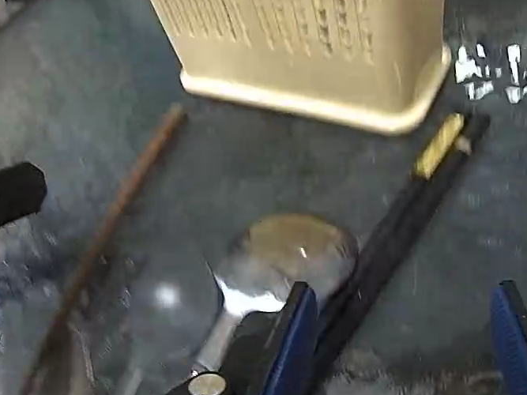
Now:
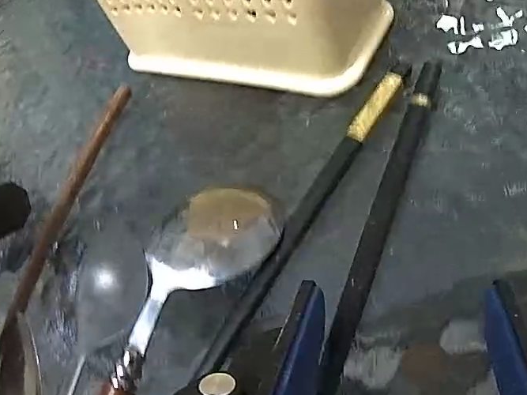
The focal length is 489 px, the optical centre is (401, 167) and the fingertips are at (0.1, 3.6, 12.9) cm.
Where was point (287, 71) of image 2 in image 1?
[353, 106]
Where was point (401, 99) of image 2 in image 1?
[459, 141]
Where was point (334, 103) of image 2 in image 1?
[399, 141]
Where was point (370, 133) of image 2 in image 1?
[435, 172]
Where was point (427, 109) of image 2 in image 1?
[473, 150]
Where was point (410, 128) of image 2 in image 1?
[461, 168]
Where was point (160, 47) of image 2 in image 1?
[221, 71]
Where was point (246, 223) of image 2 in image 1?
[314, 250]
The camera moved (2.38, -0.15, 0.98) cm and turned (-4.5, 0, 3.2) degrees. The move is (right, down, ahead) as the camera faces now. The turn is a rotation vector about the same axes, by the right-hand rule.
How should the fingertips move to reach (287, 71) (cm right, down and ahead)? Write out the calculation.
Same point in image 1: (353, 106)
Lens distortion: small
Without the rotation = (353, 106) rotated by (4.5, 0, -3.2) degrees = (348, 69)
Disparity in x = 348 − 287 = 61 px
Pixels from centre = 348 − 401 = -53 px
Depth = (focal length × move right − pixels from centre × move ahead) / disparity = (489 × 2.38 − (-53) × 0.98) / 61 = (1163.82 − (-51.94)) / 61 = 1215.76 / 61 = 19.9 cm
Right of the camera ≈ -4.8 cm
Down from the camera ≈ -4.0 cm
From the fingertips = (right, down, depth) − fingertips = (-4.8, -4.0, 19.9) − (0.1, 3.6, 12.9) = (-4.9, -7.6, 7.0) cm
Is that point where the fingertips would close? no
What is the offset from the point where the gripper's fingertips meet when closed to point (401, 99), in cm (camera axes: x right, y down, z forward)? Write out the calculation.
Same point in image 1: (459, 141)
Lens distortion: small
Without the rotation = (459, 141) rotated by (4.5, 0, -3.2) degrees = (457, 99)
Disparity in x = 457 − 401 = 56 px
Pixels from centre = 457 − 401 = 56 px
Depth = (focal length × move right − pixels from centre × move ahead) / disparity = (489 × 2.38 − 56 × 0.98) / 56 = (1163.82 − 54.88) / 56 = 1108.94 / 56 = 19.8 cm
Right of the camera = (x − centre x) × depth / focal length = (401 − 401) × 19.8 / 489 = 0.0 cm
Down from the camera = (y − centre y) × depth / focal length = (99 − 167) × 19.8 / 489 = -2.8 cm
From the fingertips = (right, down, depth) − fingertips = (0.0, -2.8, 19.8) − (0.1, 3.6, 12.9) = (-0.1, -6.4, 6.9) cm
Is that point where the fingertips would close? no
